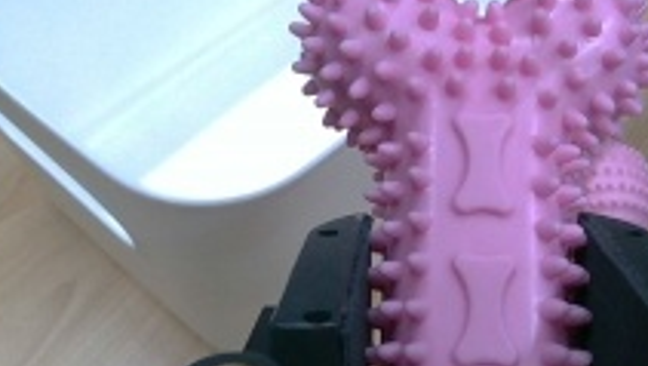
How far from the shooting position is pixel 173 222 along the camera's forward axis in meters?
0.18

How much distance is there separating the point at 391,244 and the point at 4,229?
0.976 feet

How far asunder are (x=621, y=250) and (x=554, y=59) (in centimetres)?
2.8

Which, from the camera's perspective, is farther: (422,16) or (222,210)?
(222,210)

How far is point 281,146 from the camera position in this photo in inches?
14.05

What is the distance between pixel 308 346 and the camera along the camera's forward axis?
0.237 feet

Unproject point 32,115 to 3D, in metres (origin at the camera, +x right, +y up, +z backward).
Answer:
(-0.076, 0.017, -0.188)

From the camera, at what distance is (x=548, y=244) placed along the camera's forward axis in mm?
83

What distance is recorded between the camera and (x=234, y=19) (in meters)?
0.40

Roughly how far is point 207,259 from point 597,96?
0.14 metres

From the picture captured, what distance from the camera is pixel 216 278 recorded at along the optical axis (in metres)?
0.21

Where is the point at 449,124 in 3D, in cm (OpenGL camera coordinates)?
(1.7, 0.8, -8.9)

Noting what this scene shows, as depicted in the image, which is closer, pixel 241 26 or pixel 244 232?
pixel 244 232

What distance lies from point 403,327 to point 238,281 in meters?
0.14

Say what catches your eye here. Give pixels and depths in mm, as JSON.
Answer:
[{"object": "pink spiky bone toy", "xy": [480, 244], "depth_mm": 82}]

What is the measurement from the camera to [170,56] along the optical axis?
377 mm

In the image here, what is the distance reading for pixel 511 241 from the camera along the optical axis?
0.08 meters

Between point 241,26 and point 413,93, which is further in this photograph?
point 241,26
